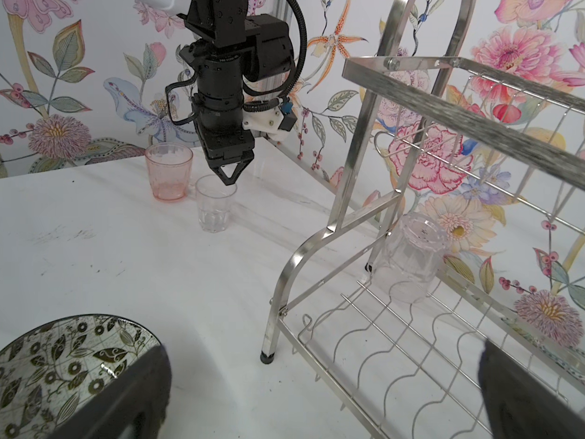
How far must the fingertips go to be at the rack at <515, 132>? 13.7 cm
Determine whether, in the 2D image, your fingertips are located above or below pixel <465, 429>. above
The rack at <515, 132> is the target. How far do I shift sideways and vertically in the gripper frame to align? right: 9.9 cm; up: 3.8 cm
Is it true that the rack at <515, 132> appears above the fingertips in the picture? yes
